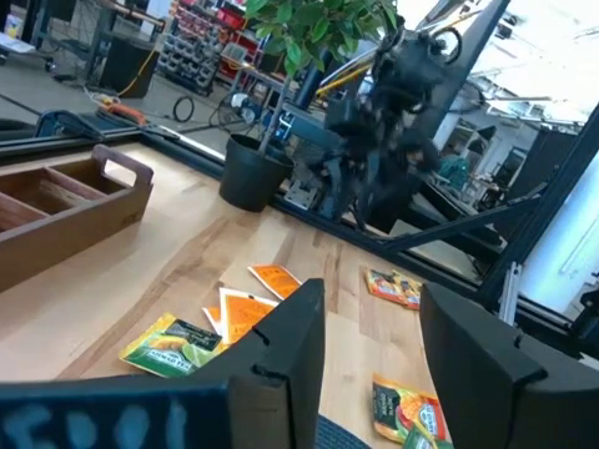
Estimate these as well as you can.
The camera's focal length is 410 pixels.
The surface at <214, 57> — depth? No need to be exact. Roughly 14 ft
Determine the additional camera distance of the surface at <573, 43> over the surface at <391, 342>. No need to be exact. Roughly 9 ft
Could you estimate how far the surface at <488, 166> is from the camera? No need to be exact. Roughly 12 ft
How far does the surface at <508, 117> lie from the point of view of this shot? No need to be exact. Roughly 12 ft
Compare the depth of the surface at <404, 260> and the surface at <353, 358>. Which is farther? The surface at <404, 260>
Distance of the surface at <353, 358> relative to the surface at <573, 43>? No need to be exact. Roughly 14 ft
